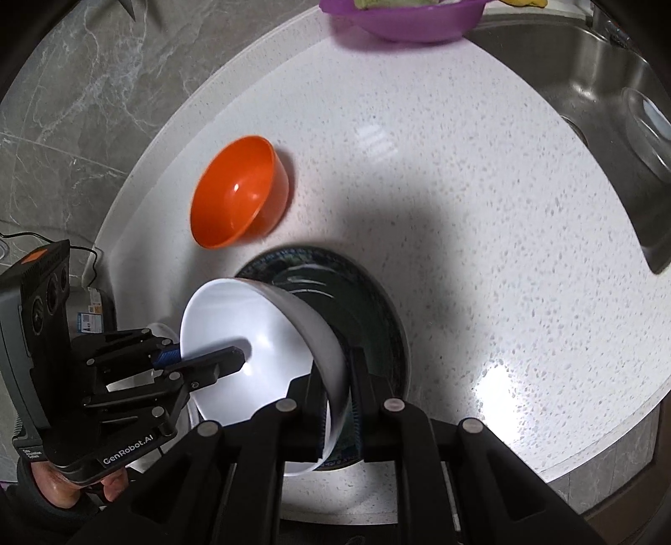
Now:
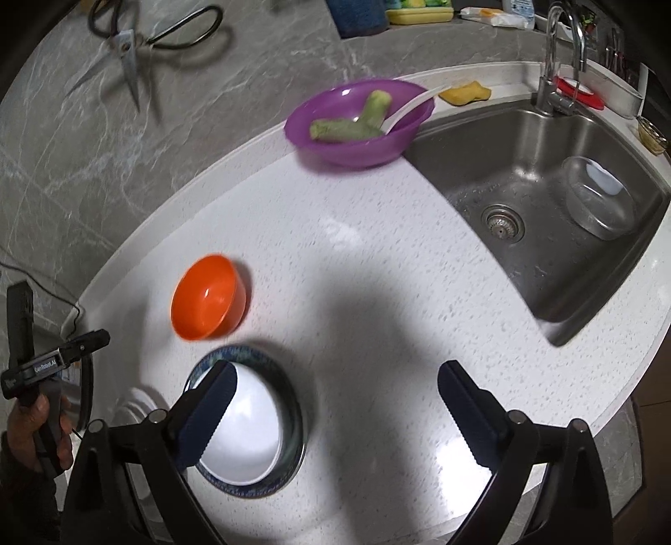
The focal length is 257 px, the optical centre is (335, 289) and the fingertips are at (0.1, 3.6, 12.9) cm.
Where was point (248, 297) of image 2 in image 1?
[291, 186]
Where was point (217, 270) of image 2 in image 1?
[251, 156]
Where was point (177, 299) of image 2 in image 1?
[197, 201]
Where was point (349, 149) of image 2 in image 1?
[408, 14]
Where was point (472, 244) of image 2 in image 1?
[567, 134]
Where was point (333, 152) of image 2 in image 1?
[388, 17]
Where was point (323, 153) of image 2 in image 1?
[375, 23]
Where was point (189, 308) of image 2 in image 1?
[213, 210]
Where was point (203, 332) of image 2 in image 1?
[230, 235]
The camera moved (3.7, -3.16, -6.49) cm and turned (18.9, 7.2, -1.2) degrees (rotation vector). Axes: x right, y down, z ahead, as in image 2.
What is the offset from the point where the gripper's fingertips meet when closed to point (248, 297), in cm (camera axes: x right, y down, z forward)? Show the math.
In image 1: (291, 186)
Lens distortion: too large to triangulate
Estimated depth ~ 30.9 cm
Right of the camera ~ -10.9 cm
Down from the camera ~ 1.1 cm
Offset = (right, down, depth) - fingertips = (-10.9, 1.1, 30.9) - (0.1, 3.6, 12.9) = (-11.0, -2.5, 18.0) cm
Would closing now pinch that exact spot? no
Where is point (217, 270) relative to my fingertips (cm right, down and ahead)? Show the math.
In image 1: (251, 156)
Lens distortion: too large to triangulate
Estimated depth ~ 30.9 cm
Right of the camera ~ -15.3 cm
Down from the camera ~ -2.5 cm
Offset = (right, down, depth) - fingertips = (-15.3, -2.5, 30.9) - (0.1, 3.6, 12.9) = (-15.4, -6.1, 18.0) cm
Would closing now pinch that exact spot? no
